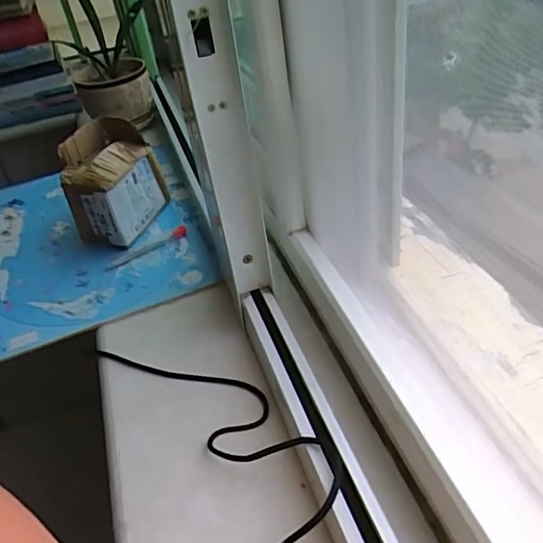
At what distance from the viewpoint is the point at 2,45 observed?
37.57 inches

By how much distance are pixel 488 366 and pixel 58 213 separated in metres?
0.593

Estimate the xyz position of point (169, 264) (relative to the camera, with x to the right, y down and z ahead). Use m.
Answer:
(-0.122, -0.008, 0.627)

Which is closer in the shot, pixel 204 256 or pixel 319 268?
pixel 319 268

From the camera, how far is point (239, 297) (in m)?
0.512

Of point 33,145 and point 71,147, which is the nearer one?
point 71,147

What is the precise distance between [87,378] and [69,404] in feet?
0.289

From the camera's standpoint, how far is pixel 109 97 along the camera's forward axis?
841 mm

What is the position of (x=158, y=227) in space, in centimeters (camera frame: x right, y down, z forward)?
(-14.8, -5.7, 68.3)

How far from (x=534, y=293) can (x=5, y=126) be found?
0.967 metres

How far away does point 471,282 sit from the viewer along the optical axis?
22.72 inches

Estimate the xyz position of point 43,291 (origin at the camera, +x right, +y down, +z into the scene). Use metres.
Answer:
(-0.270, 0.024, 0.617)

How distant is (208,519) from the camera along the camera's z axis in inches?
15.47

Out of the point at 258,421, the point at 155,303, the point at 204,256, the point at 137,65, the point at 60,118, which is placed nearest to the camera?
the point at 258,421

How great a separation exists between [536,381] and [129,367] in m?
0.383

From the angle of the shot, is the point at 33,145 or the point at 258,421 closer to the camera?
the point at 258,421

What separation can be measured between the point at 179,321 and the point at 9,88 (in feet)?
2.295

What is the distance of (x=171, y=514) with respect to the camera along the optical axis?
15.77 inches

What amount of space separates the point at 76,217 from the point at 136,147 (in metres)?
0.116

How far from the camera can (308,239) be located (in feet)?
1.659

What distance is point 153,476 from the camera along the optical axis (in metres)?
0.429

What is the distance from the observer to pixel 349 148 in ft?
1.559

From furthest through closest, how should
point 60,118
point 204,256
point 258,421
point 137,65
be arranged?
point 60,118 > point 137,65 > point 204,256 > point 258,421
